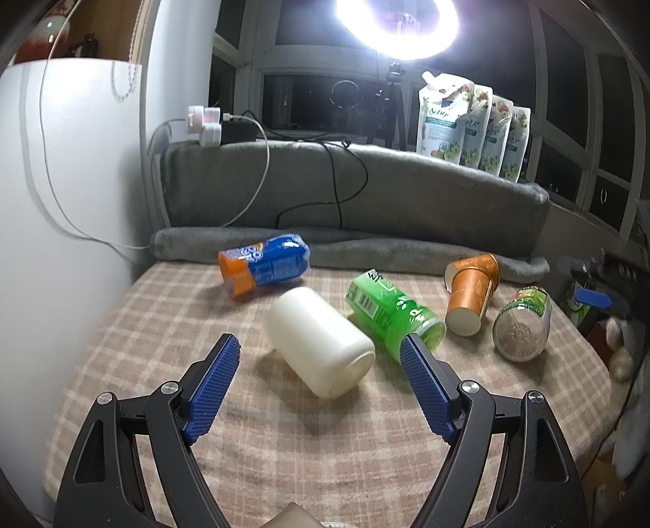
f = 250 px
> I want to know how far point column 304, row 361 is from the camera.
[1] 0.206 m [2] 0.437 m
[1] 0.206 m
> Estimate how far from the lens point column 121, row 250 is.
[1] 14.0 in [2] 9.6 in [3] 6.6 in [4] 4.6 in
[1] 14.0 in
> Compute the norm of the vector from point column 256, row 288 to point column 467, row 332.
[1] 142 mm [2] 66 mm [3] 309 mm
[3] 309 mm
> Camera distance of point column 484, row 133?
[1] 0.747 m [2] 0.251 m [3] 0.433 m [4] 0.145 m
[3] 0.433 m
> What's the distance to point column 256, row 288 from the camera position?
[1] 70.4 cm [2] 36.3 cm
[2] 36.3 cm
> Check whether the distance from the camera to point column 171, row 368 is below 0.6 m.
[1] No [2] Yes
[2] Yes
